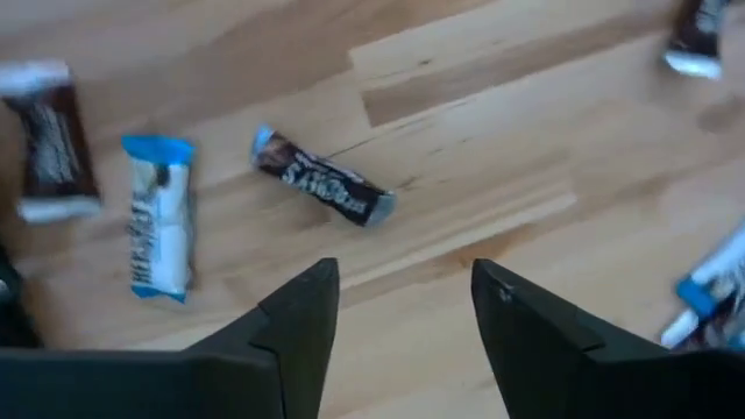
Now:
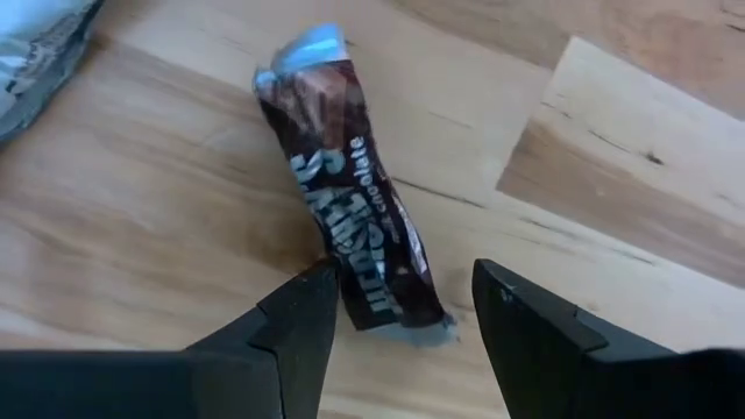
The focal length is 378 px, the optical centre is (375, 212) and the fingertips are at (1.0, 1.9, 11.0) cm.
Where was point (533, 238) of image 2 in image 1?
[407, 132]
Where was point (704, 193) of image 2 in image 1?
[459, 56]
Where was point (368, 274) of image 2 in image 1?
[346, 200]
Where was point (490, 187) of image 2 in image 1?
[369, 128]
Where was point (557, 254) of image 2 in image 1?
[423, 131]
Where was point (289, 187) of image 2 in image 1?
[292, 193]
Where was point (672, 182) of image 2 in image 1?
[440, 64]
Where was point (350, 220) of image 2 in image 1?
[320, 184]
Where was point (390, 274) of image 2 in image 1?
[352, 192]
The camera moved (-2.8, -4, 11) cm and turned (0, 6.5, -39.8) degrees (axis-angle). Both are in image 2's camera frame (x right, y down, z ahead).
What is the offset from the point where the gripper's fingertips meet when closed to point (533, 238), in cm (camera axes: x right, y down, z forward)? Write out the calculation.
In image 1: (407, 132)
Lens distortion: small
Corrected for the turn = (407, 132) rotated by (0, -6.5, 39.8) degrees = (411, 157)
Disparity in x = 411 - 533 = -122 px
Pixels from centre = 411 - 375 = 36 px
Depth = (focal length * move right - pixels from centre * move ahead) / disparity = (378 * (-2.8) - 36 * 11) / (-122) = (-1058.4 - 396) / (-122) = -1454.4 / (-122) = 11.9 cm
Right of the camera = (x - centre x) * depth / focal length = (533 - 375) * 11.9 / 378 = 5.0 cm
Down from the camera = (y - centre y) * depth / focal length = (238 - 212) * 11.9 / 378 = 0.8 cm
Offset = (right, down, depth) - fingertips = (5.0, 0.8, 11.9) - (1.0, 1.9, 11.0) = (4.0, -1.1, 0.9) cm
Between the fingers? maybe
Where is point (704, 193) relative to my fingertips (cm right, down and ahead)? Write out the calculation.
In image 1: (459, 56)
Lens distortion: small
Corrected for the turn = (459, 56) rotated by (0, -6.5, 39.8) degrees = (495, 134)
Disparity in x = 495 - 704 = -209 px
Pixels from centre = 495 - 375 = 120 px
Depth = (focal length * move right - pixels from centre * move ahead) / disparity = (378 * (-2.8) - 120 * 11) / (-209) = (-1058.4 - 1320) / (-209) = -2378.4 / (-209) = 11.4 cm
Right of the camera ≈ 10.1 cm
Down from the camera ≈ -0.6 cm
Offset = (right, down, depth) - fingertips = (10.1, -0.6, 11.4) - (1.0, 1.9, 11.0) = (9.1, -2.5, 0.4) cm
Between the fingers? no
